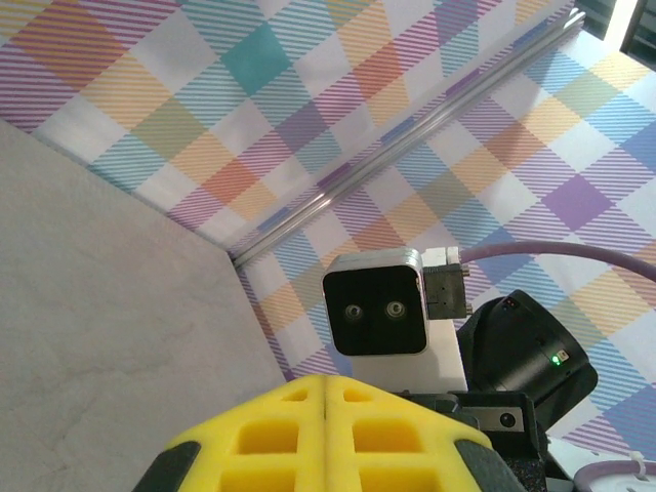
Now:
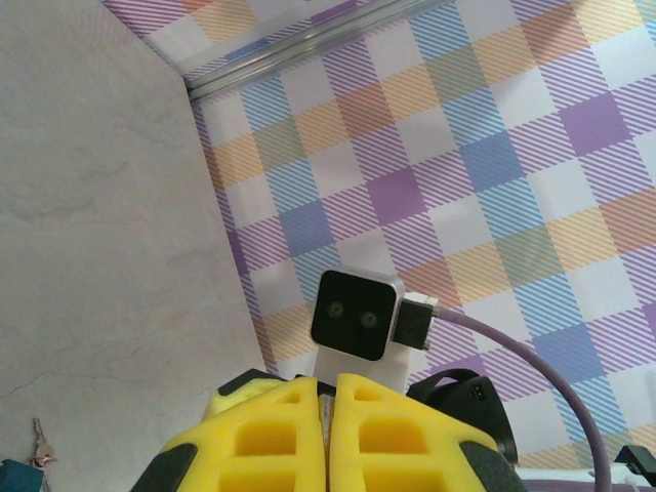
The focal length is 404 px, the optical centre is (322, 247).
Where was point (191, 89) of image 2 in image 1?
[234, 259]
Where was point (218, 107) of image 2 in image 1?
[258, 267]
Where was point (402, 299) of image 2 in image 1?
moved
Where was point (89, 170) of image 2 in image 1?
[167, 333]
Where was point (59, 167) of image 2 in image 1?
[147, 334]
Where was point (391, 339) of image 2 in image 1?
moved
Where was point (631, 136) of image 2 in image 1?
[614, 203]
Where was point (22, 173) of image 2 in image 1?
[124, 342]
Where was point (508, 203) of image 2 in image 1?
[527, 286]
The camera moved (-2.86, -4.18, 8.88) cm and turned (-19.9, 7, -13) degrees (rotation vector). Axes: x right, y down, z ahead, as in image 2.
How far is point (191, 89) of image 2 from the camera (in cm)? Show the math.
Same point in image 1: (234, 259)
Lens distortion: small
Without the rotation = (234, 259) rotated by (19.9, -7, 13) degrees = (190, 84)
Shift in y = 84 - 89 = -5 px, too small to triangulate
Depth by eye ≈ 79.2 cm
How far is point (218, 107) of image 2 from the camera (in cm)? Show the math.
Same point in image 1: (258, 267)
Lens distortion: small
Without the rotation = (258, 267) rotated by (19.9, -7, 13) degrees = (215, 100)
Shift in y = 100 - 107 = -7 px, too small to triangulate
Depth by eye ≈ 81.3 cm
